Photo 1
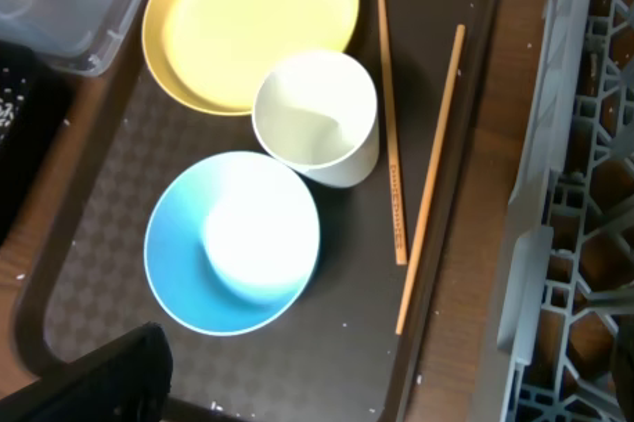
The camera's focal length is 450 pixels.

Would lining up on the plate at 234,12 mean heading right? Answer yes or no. No.
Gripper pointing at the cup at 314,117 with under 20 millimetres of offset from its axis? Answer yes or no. No.
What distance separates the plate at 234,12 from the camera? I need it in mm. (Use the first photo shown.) 389 millimetres.
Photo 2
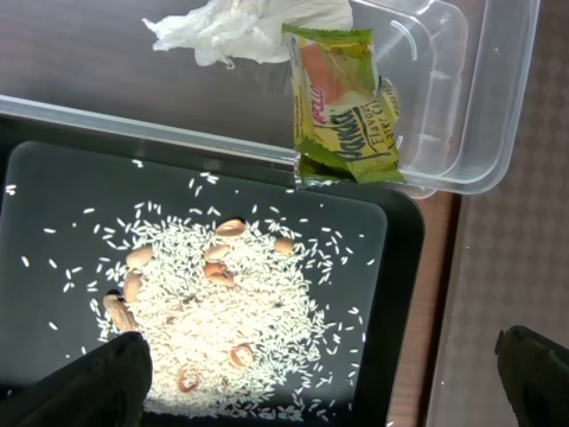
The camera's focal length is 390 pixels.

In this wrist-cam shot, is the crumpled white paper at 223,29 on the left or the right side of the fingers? Left.
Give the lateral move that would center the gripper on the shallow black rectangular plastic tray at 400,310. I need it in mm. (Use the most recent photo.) 54 millimetres right.
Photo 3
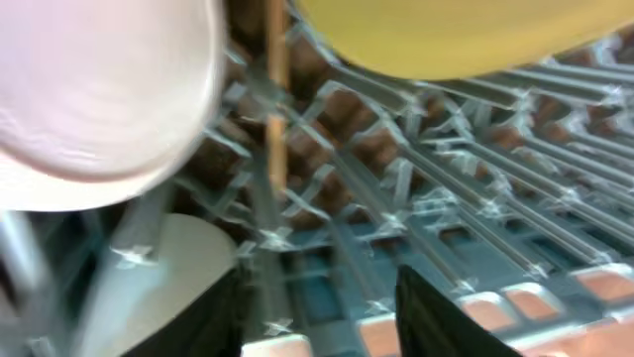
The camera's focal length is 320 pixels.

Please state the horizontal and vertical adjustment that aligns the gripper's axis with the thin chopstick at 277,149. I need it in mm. 20 millimetres left and 11 millimetres up.
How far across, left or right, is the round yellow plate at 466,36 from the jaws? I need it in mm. 37 millimetres right.
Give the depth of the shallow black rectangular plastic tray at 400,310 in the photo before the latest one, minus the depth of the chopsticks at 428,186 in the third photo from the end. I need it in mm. -67 millimetres.
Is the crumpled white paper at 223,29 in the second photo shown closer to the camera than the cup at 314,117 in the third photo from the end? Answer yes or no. Yes.
